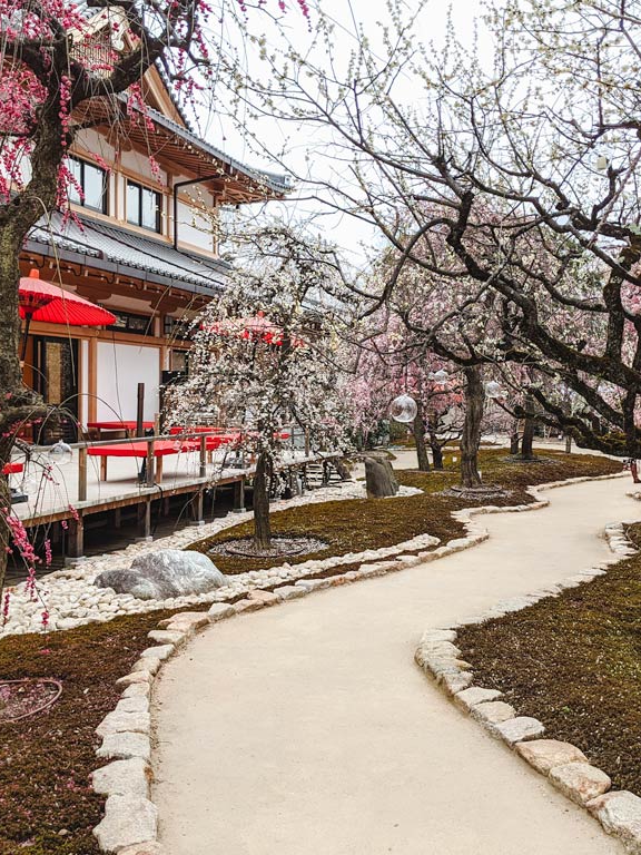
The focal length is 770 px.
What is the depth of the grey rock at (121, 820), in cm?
325.8
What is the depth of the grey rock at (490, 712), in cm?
458.6
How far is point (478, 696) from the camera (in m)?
4.824
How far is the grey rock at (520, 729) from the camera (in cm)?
432.4
